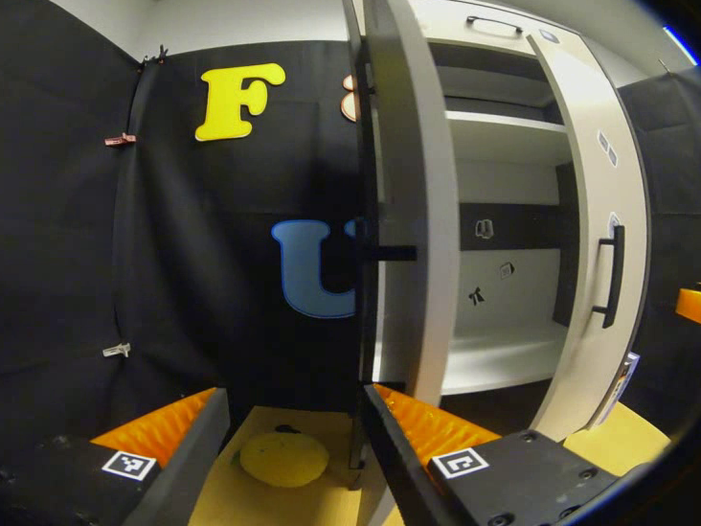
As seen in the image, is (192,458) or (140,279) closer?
(192,458)

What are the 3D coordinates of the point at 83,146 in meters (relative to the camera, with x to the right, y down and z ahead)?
(-0.675, -0.344, 0.510)

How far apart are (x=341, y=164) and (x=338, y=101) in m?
0.237

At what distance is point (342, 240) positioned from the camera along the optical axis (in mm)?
861

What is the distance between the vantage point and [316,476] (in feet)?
1.678

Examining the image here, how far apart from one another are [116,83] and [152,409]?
1216mm

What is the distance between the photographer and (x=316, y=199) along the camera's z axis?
842 millimetres

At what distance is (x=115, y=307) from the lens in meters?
0.676

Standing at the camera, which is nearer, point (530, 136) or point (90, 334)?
point (530, 136)

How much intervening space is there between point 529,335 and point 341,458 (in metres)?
0.551

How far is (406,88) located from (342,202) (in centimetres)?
70.3

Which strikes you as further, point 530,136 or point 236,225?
point 236,225

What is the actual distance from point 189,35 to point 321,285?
114.7 centimetres

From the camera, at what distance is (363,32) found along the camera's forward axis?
0.354 meters

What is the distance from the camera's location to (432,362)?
0.487 feet

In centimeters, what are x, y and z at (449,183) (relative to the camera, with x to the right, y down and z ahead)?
(4.9, -4.2, 13.8)

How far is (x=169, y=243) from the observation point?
0.771m

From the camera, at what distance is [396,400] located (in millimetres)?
133

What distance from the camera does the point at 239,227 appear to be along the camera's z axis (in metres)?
0.823

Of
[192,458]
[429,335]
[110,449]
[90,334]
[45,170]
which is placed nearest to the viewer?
[110,449]

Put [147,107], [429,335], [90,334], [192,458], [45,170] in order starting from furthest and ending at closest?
[147,107]
[90,334]
[45,170]
[429,335]
[192,458]

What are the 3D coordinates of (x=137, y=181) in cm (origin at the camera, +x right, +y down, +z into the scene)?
(-61.8, -27.1, 71.1)

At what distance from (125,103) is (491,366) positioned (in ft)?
4.049
